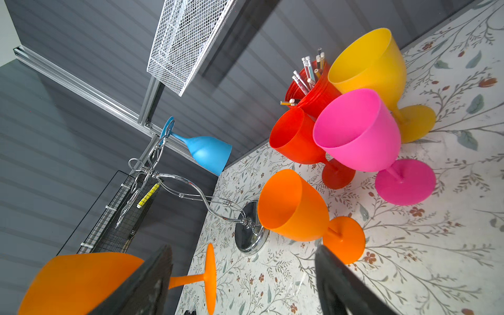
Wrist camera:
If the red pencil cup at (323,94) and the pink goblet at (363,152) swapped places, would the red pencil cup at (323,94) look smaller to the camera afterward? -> No.
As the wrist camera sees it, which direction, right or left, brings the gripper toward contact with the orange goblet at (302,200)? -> Right.
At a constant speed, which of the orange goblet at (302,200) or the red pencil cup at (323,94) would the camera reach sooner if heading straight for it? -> The orange goblet.
